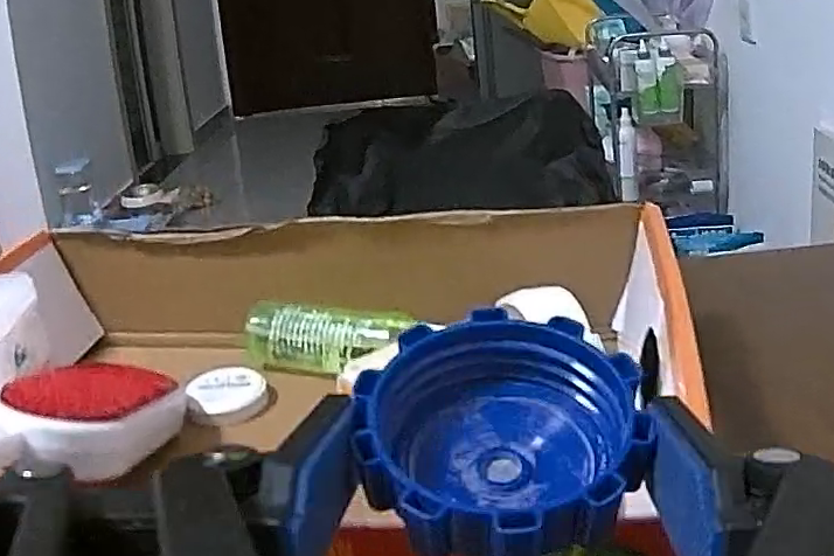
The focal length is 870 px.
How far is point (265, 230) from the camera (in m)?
0.41
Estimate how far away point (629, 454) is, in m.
0.13
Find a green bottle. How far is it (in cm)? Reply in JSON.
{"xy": [327, 332], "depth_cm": 39.3}
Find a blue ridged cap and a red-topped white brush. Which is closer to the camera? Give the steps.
Blue ridged cap: pixel (502, 443), depth ≈ 14.1 cm
Red-topped white brush: pixel (88, 414), depth ≈ 26.1 cm
Depths: 14.1 < 26.1
Answer: blue ridged cap
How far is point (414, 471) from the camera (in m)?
0.14
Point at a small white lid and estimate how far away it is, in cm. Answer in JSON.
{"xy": [228, 396], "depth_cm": 37.0}
